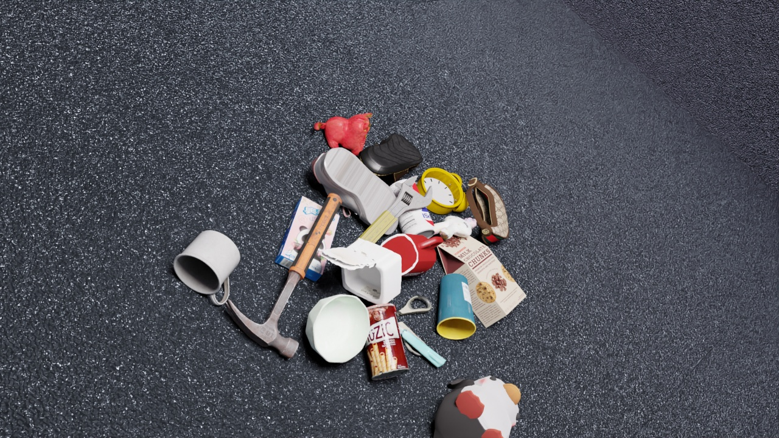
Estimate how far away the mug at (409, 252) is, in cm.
111.8
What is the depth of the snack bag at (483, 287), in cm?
123.7
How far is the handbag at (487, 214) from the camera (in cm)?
135.6
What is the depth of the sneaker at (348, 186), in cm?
116.7
